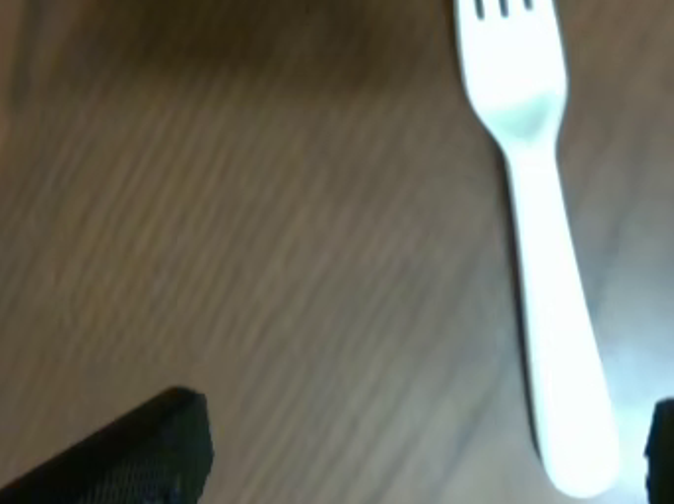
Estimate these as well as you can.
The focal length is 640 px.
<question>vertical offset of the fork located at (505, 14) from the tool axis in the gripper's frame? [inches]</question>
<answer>up: 1.9 inches</answer>
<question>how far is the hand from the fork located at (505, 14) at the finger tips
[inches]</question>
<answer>4.2 inches</answer>
